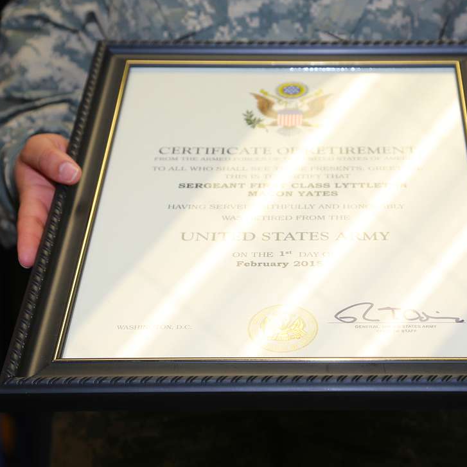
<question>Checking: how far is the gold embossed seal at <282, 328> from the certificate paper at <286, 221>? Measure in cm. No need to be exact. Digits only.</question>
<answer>7</answer>
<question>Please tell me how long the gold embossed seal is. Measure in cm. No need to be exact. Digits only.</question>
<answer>4</answer>
